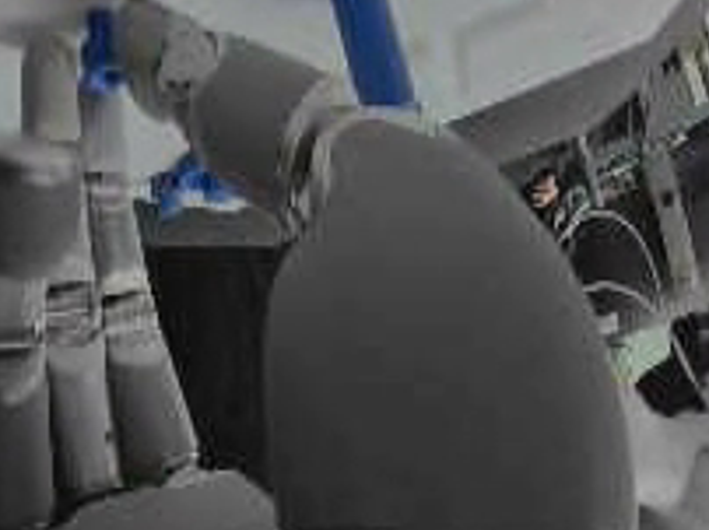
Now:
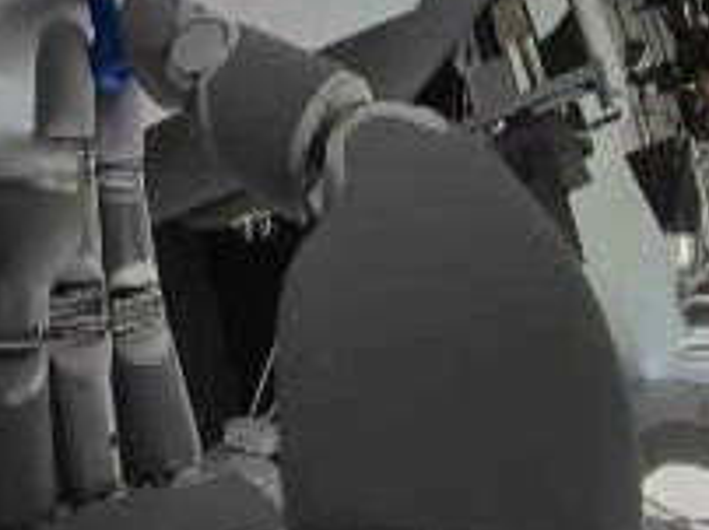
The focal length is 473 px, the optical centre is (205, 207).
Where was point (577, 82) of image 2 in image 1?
out of view
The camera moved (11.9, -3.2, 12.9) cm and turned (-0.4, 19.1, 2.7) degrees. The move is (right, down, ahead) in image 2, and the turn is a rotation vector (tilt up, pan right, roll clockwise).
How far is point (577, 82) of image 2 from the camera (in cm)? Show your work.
Same point in image 1: out of view, so can't triangulate
Depth by eye ≈ 106.7 cm
